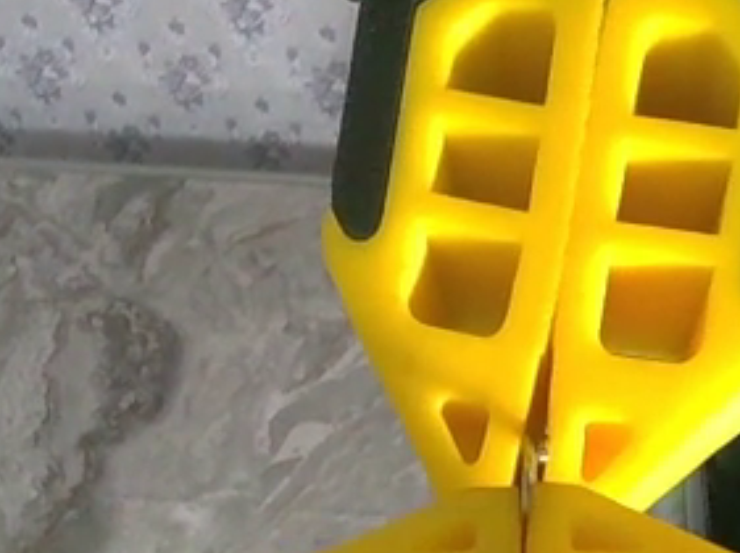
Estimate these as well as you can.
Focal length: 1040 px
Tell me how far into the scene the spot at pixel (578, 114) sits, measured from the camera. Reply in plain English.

From where the picture was taken, the spot at pixel (578, 114) is about 10.3 cm away.

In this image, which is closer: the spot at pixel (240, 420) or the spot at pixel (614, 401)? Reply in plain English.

In this photo, of the spot at pixel (240, 420) and the spot at pixel (614, 401), the one closer to the camera is the spot at pixel (614, 401).

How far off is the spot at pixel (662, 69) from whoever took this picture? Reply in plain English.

Along the camera's viewing axis, the spot at pixel (662, 69) is 10.7 cm out.

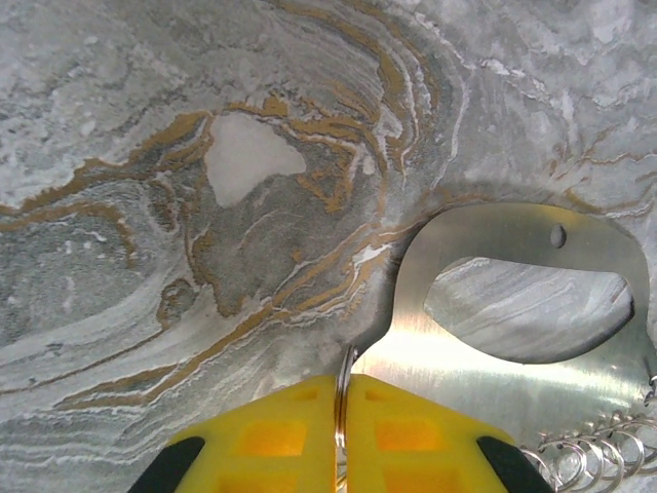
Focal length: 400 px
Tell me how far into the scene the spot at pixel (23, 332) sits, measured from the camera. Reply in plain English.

From where the picture was taken, the spot at pixel (23, 332) is about 7.2 cm away.

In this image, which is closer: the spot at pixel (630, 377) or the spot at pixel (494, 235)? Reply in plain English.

In this photo, of the spot at pixel (630, 377) and the spot at pixel (494, 235), the one closer to the camera is the spot at pixel (494, 235).

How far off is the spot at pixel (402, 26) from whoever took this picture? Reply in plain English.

Along the camera's viewing axis, the spot at pixel (402, 26) is 9.9 cm out.

